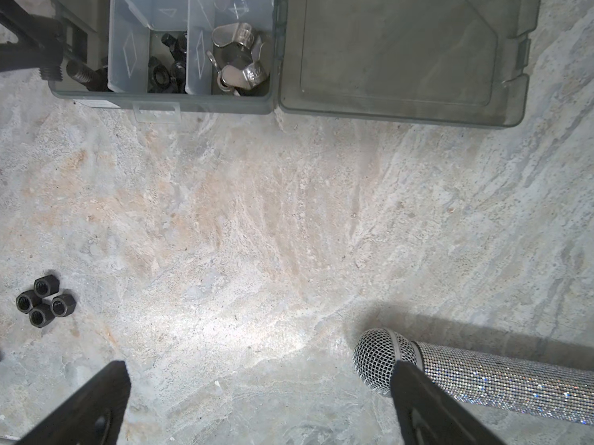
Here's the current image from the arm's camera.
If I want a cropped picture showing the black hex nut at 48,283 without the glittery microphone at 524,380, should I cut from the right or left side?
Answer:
Right
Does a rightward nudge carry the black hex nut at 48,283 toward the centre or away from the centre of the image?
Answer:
Toward the centre
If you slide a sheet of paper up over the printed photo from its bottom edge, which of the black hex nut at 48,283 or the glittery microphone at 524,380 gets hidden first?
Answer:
The glittery microphone
